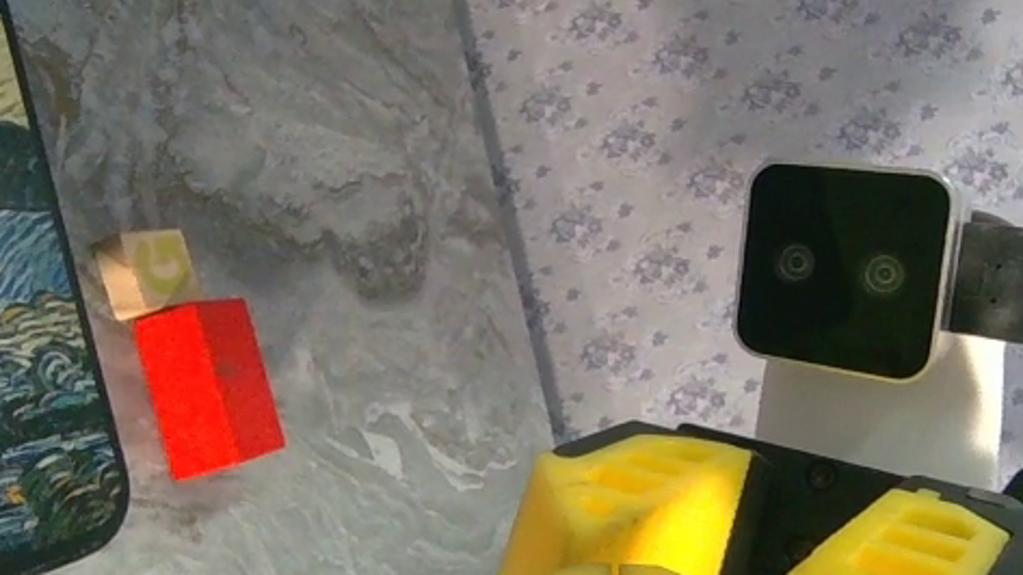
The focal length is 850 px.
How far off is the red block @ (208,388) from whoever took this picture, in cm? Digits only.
29.7
